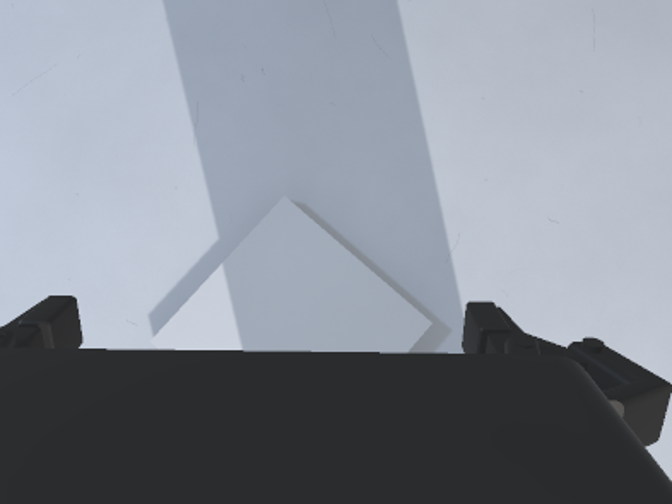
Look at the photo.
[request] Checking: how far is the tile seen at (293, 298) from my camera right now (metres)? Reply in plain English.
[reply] The distance from the camera to the tile seen at (293, 298) is 0.229m.
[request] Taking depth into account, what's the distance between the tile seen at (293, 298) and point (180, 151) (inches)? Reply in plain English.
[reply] The distance of the tile seen at (293, 298) from point (180, 151) is about 3.2in.
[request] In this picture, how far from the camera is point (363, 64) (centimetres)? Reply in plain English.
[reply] The depth of point (363, 64) is 25.2cm.
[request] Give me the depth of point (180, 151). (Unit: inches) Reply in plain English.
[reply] The depth of point (180, 151) is 9.7in.
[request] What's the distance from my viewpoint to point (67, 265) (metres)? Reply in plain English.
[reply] The depth of point (67, 265) is 0.239m.
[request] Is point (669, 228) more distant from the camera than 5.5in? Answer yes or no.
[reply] Yes
